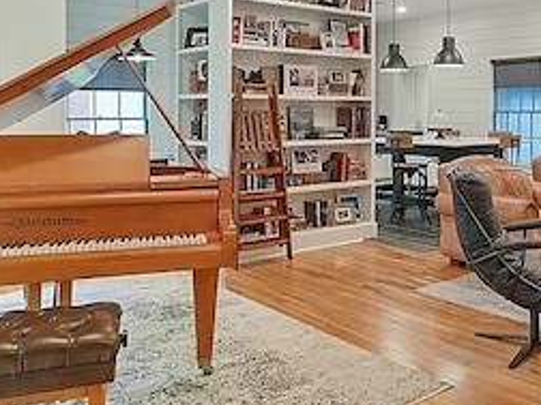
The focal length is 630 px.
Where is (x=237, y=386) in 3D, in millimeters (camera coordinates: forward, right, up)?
(3087, -117, -834)

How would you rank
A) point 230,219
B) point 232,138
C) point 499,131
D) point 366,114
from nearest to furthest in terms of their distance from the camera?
point 230,219, point 232,138, point 366,114, point 499,131

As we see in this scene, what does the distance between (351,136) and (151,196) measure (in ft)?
12.4

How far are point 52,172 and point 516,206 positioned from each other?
3.12 m

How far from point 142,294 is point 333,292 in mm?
1300

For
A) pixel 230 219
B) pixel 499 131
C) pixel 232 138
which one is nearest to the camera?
pixel 230 219

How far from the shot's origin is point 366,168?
21.1ft

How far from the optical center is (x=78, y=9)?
8.17m

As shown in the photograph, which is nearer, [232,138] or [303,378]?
[303,378]

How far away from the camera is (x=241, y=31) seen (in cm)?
552

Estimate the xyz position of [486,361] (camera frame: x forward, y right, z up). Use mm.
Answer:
(3126, 1106, -806)

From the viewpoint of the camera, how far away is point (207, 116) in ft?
20.0

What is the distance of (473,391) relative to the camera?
2816 mm

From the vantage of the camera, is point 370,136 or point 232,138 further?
point 370,136

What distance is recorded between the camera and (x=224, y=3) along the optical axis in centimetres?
549

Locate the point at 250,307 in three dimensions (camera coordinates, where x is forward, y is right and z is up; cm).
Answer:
(429, -9, -67)

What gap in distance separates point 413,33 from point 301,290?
274 inches

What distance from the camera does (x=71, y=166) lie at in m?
3.05

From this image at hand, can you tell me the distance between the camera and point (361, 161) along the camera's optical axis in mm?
6461

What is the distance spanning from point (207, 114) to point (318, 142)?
107 cm

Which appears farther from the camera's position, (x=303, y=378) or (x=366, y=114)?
(x=366, y=114)

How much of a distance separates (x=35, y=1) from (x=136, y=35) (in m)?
2.85

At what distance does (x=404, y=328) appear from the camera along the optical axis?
3693 millimetres
